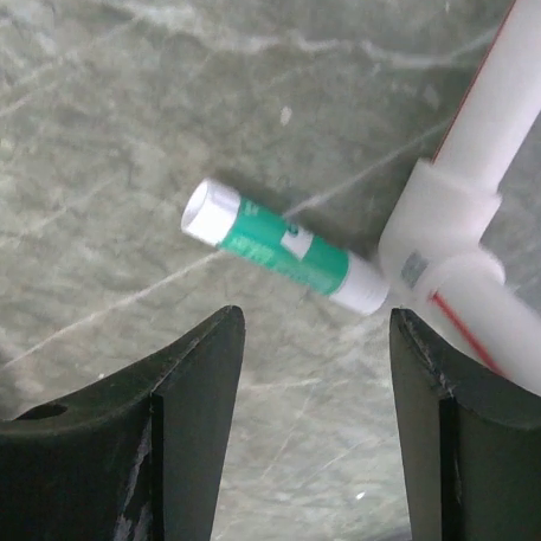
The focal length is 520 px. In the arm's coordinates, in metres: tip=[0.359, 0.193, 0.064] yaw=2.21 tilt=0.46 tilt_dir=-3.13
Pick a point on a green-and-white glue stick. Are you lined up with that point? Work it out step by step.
Green-and-white glue stick: at (231, 221)
Where the gripper would land: (290, 257)
Error right in the picture: about -0.019 m
Error up in the picture: about 0.017 m
Picture right, in the arm's axes = (cos(yaw), sin(yaw)) = (cos(2.21), sin(2.21)) = (-0.597, 0.803)
Picture up, in the arm's axes = (-sin(yaw), cos(yaw)) = (-0.803, -0.597)
Move = error right * picture right + error up * picture up = -0.019 * (-0.597, 0.803) + 0.017 * (-0.803, -0.597) = (-0.002, -0.025) m
New position = tip + move = (0.359, 0.193) + (-0.002, -0.025) = (0.357, 0.168) m
Length of the move = sqrt((-0.002)^2 + (-0.025)^2) = 0.025 m
Lined up (within 0.02 m)? 0.025 >= 0.02, so no
